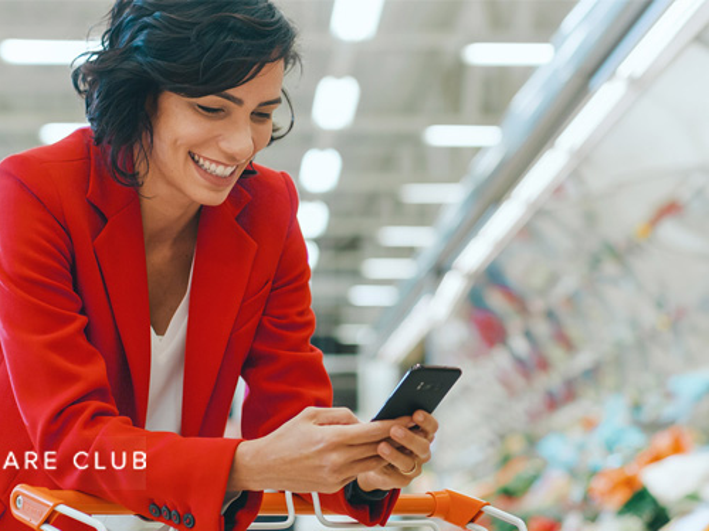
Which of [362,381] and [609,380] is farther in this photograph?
[362,381]

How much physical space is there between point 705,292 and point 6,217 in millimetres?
3174

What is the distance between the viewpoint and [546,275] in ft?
16.3

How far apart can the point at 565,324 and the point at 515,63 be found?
292 centimetres

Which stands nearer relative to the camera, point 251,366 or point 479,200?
point 251,366

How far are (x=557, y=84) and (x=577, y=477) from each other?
2253mm

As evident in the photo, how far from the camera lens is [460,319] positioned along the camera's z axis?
248 inches

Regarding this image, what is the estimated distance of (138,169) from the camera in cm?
152

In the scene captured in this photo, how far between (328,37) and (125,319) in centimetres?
623

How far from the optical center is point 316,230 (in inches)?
517

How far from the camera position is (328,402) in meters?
1.66

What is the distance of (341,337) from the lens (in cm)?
2377

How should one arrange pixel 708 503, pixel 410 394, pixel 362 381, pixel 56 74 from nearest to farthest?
pixel 410 394 < pixel 708 503 < pixel 56 74 < pixel 362 381

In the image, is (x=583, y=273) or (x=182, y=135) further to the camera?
(x=583, y=273)

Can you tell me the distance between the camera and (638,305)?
4.42m

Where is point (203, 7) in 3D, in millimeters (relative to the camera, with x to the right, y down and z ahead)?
(-214, -366, 1405)

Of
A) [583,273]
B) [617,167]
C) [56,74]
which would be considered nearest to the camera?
[617,167]

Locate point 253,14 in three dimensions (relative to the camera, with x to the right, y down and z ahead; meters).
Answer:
(-0.15, -0.36, 1.43)

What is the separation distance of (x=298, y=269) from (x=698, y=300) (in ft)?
8.97

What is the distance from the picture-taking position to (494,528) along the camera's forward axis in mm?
4731

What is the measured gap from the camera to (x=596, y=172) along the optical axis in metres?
3.85

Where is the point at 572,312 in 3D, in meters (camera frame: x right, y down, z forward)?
(1.11, 0.24, 4.98)

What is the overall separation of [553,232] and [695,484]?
1.37 metres
